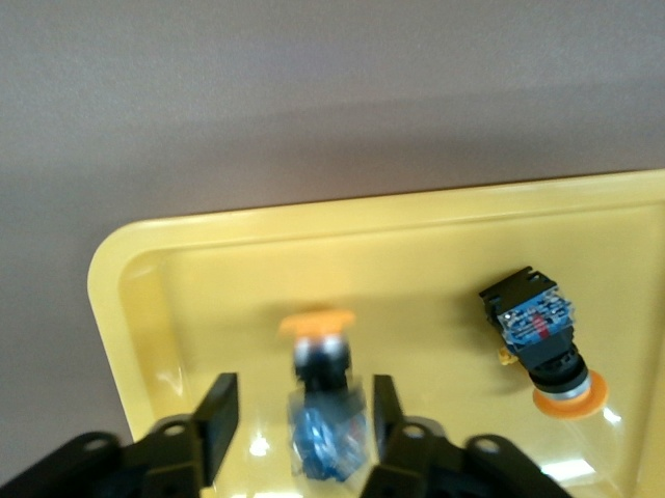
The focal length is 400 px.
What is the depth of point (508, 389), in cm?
25.0
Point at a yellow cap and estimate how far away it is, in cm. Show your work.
Pixel: (580, 407)
Edges: (540, 410), (608, 387)
Span in pixels = √((608 − 540)² + (410 − 387)²) = 72 px
Physical span ≈ 3.7 cm
Distance = focal length × physical span / span in pixels = 400 × 3.7 / 72 = 20.6 cm
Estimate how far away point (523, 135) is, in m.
0.203
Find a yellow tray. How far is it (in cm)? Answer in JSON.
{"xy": [192, 293], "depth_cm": 22.1}
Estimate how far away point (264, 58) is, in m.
0.188
